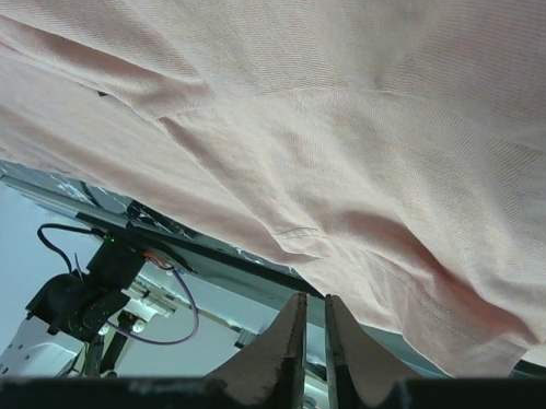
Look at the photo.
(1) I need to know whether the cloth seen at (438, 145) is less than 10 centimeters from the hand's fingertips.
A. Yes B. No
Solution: A
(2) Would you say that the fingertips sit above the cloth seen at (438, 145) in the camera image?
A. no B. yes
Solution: A
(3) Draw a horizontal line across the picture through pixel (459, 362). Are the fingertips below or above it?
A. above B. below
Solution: A
